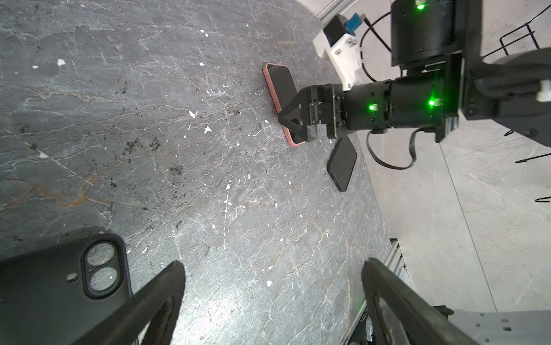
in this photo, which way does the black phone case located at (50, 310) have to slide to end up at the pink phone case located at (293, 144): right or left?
right
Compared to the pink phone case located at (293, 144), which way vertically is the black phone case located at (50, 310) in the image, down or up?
down
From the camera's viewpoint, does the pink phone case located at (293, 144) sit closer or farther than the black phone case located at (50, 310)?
farther
